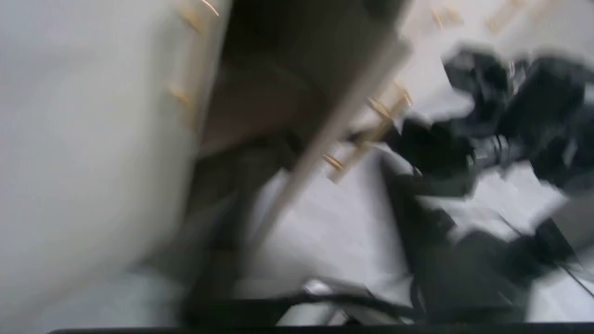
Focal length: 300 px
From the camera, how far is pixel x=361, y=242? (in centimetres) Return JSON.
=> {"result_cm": 103.0}
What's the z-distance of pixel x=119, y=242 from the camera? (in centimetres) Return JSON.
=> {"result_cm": 49.1}
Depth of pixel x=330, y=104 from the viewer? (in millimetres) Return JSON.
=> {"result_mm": 703}
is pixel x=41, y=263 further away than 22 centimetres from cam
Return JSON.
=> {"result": true}
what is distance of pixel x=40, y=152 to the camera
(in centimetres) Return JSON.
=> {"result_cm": 23.2}
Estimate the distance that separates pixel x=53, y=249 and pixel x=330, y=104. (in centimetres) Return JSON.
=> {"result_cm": 56.5}
